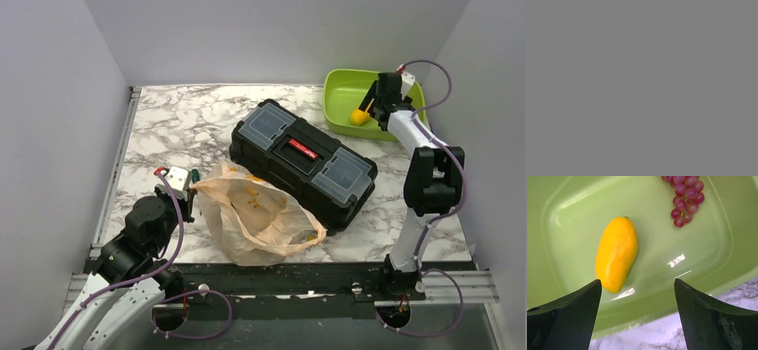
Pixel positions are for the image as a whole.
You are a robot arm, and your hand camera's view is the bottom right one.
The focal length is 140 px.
Question: How much jaw opening does the yellow fake fruit located at [616, 259] require in centimetres? Answer in a sentence.
Answer: The real-world width of the yellow fake fruit located at [616, 259] is close to 6.1 cm.

Question: What does the yellow fake fruit located at [616, 259] measure lengthwise in centimetres? Answer in a sentence.
Answer: Along its longest axis, the yellow fake fruit located at [616, 259] measures 11.3 cm.

